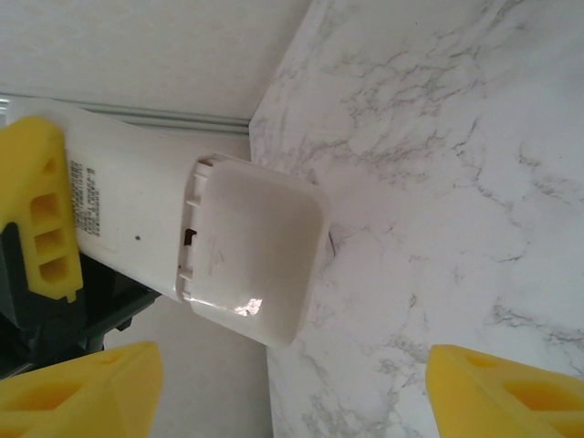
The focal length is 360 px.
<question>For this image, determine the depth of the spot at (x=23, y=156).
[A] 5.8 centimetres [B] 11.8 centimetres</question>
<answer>[B] 11.8 centimetres</answer>
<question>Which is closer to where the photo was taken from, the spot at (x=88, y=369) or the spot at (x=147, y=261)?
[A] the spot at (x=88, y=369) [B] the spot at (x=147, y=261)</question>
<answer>[A] the spot at (x=88, y=369)</answer>
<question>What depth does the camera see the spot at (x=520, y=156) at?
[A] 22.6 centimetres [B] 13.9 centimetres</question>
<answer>[A] 22.6 centimetres</answer>
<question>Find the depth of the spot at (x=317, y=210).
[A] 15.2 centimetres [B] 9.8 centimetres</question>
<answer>[B] 9.8 centimetres</answer>
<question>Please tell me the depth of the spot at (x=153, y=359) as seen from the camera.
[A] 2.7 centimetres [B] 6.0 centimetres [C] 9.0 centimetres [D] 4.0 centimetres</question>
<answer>[C] 9.0 centimetres</answer>
